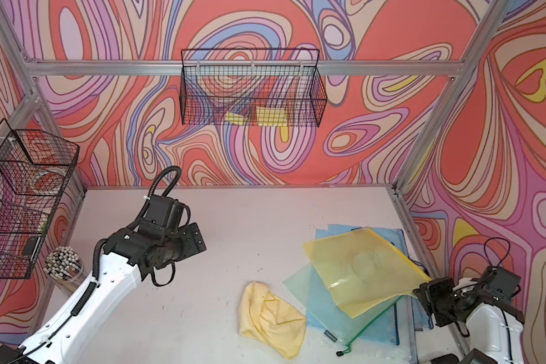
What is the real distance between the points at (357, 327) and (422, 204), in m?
0.532
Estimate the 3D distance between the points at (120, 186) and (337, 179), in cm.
82.0
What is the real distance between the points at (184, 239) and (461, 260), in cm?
80.1
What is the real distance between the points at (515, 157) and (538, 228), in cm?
17.1
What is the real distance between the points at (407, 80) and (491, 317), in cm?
71.3
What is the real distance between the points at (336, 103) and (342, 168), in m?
0.270
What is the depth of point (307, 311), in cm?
92.6
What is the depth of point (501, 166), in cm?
80.2
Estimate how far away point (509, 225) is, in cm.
78.3
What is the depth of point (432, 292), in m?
0.751
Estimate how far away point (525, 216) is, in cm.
74.3
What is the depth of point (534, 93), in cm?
71.7
